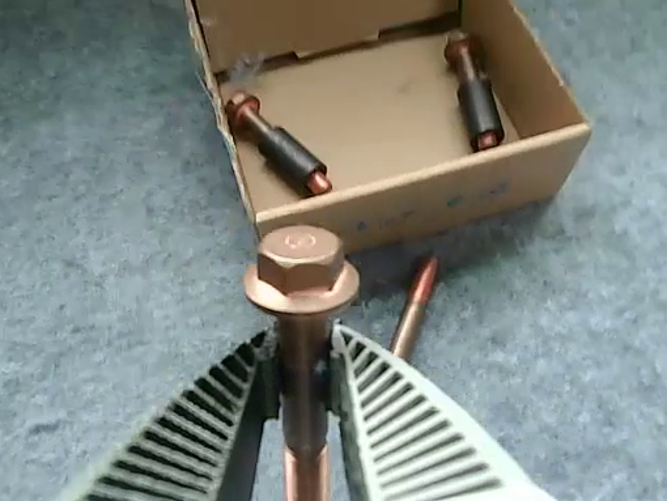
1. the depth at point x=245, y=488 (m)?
About 0.100 meters
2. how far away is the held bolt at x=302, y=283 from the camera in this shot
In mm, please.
About 106 millimeters
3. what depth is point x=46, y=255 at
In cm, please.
About 29.1 centimeters
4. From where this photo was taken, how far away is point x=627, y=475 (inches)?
About 9.4 inches
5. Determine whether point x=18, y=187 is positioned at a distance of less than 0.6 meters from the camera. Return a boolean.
True
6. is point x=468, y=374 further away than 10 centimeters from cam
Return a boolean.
True
